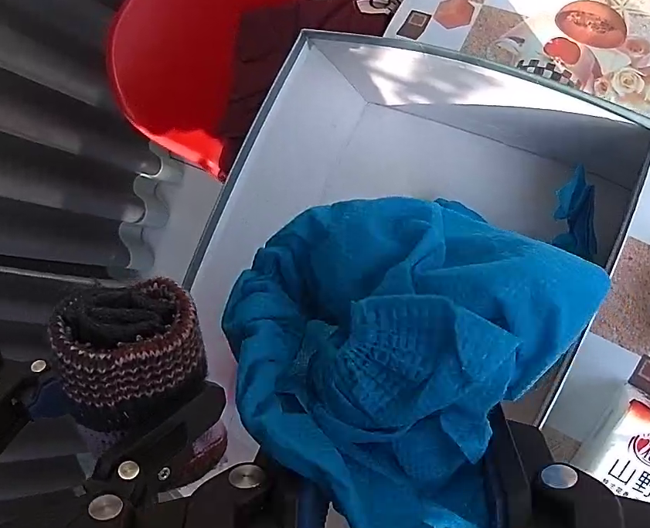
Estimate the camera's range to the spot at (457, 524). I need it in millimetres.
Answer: Estimated at 83mm.
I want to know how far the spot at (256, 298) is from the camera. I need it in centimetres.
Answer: That's 9.5cm.
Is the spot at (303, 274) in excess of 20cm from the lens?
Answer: no
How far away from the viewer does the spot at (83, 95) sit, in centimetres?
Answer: Roughly 93.0cm.
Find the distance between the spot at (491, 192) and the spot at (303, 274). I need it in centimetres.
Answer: Just about 22.3cm.
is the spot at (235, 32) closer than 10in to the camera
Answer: no
